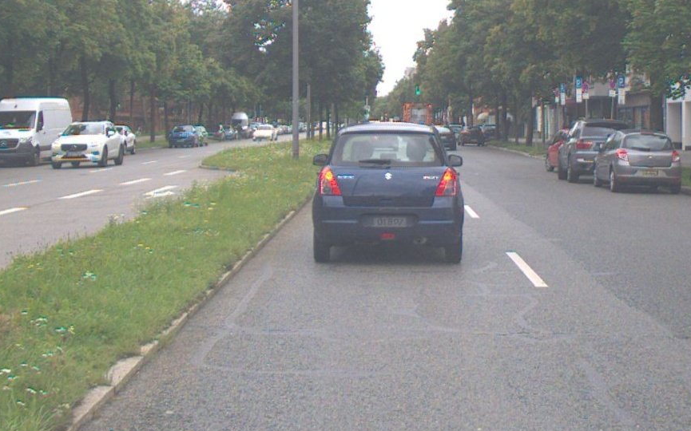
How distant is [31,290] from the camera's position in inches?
363

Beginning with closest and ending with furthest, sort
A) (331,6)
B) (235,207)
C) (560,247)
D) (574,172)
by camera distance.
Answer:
(560,247)
(235,207)
(574,172)
(331,6)

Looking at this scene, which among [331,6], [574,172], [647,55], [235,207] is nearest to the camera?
[235,207]

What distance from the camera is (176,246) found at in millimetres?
13112

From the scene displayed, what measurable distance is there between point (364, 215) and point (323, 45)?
43552 mm

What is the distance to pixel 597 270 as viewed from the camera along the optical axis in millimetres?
13995

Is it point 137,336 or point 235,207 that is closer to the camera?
point 137,336

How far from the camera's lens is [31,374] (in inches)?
254

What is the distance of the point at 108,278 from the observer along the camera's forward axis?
1026cm

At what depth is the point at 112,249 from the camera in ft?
41.2

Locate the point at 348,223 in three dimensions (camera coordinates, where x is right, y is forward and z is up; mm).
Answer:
(32, 13581, -83)

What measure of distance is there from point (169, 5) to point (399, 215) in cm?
6787

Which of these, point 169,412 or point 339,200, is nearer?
point 169,412

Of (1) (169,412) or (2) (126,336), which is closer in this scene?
(1) (169,412)

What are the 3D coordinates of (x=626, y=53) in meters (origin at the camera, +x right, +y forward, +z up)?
(8.71, 39.44, 4.78)

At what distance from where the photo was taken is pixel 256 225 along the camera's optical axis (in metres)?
16.5

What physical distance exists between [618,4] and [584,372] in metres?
32.2

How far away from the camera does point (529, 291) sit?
12.2 m

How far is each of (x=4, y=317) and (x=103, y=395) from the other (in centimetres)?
158

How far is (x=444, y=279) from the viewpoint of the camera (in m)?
13.0

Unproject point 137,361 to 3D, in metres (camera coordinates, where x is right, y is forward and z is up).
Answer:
(-1.27, 8.03, -0.85)

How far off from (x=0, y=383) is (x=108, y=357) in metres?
1.75

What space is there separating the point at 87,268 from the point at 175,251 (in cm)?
213
